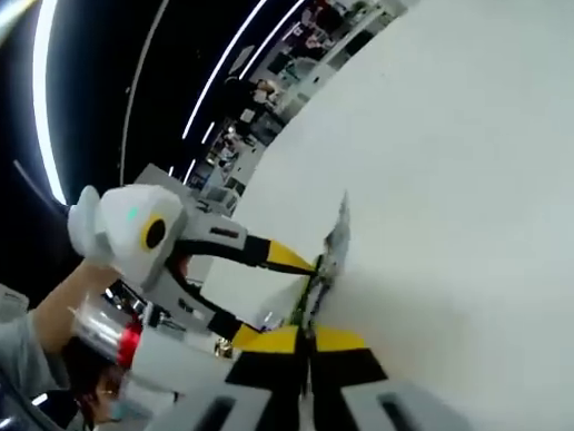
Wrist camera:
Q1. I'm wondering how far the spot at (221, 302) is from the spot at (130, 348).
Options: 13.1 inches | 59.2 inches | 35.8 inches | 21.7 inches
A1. 13.1 inches

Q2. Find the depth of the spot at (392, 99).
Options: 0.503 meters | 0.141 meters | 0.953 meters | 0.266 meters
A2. 0.266 meters

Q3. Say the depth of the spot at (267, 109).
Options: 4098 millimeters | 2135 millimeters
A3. 2135 millimeters

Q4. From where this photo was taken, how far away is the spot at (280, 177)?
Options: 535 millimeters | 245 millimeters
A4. 535 millimeters

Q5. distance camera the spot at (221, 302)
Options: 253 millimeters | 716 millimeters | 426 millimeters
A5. 426 millimeters

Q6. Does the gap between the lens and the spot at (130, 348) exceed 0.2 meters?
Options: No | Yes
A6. No

